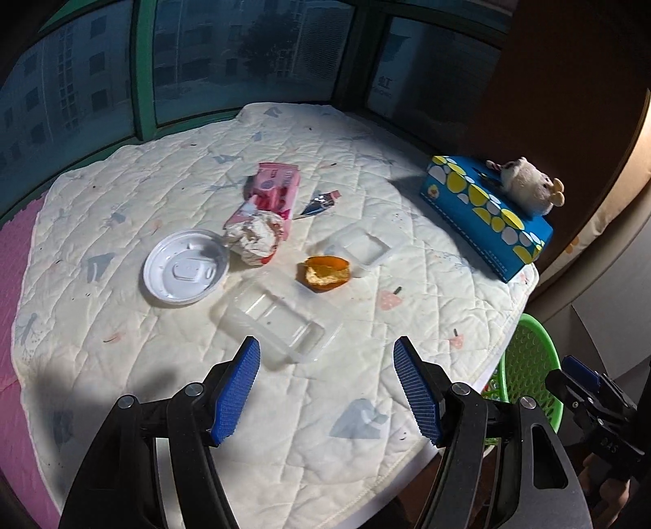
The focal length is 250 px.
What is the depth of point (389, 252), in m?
0.307
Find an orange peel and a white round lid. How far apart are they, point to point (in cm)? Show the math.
Orange peel: pixel (327, 272), depth ≈ 25.1 cm
White round lid: pixel (185, 267), depth ≈ 24.0 cm
Difference across the image ≈ 15.2 cm
Depth difference = 25.1 − 24.0 = 1.1 cm
Distance = √(difference across the image² + depth difference²) = √(15.2² + 1.1²) = 15.2 cm
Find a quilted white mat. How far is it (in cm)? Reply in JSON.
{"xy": [121, 309], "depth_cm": 19.4}
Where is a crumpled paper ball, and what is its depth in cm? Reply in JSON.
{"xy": [256, 236], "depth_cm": 22.2}
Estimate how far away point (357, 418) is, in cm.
18.3
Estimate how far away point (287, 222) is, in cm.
28.4
